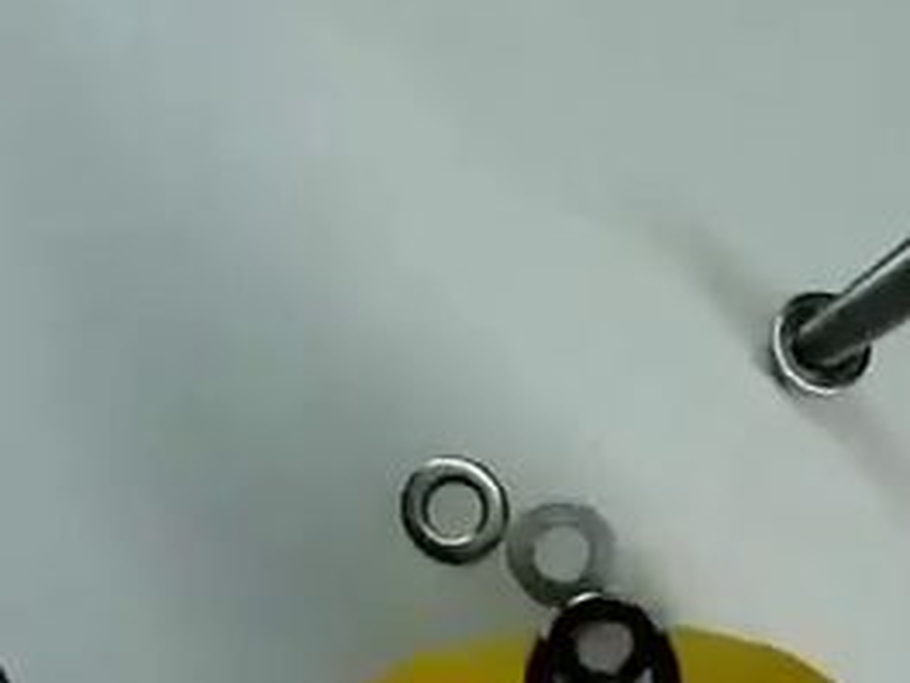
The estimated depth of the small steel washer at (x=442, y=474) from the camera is 13 cm.
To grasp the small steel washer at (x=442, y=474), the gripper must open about 2 cm.
